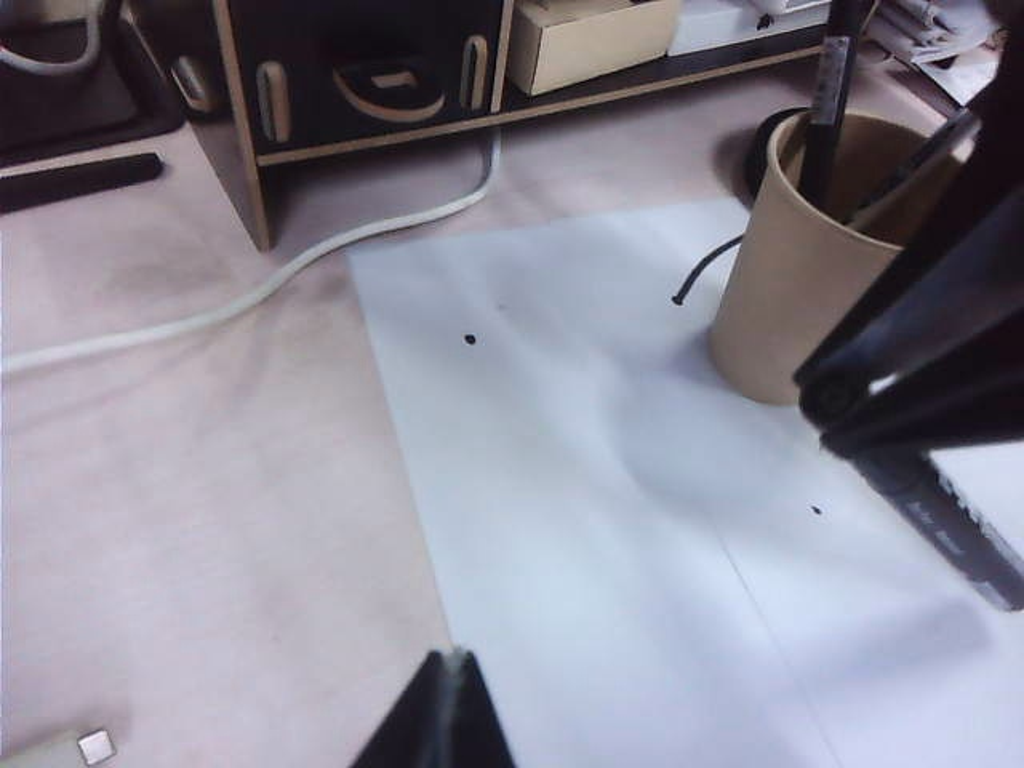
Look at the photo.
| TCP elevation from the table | 124 mm |
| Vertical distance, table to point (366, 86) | 75 mm |
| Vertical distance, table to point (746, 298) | 42 mm |
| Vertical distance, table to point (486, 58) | 72 mm |
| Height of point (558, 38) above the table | 69 mm |
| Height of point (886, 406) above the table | 108 mm |
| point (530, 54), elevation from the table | 62 mm |
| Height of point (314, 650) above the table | 0 mm |
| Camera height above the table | 223 mm |
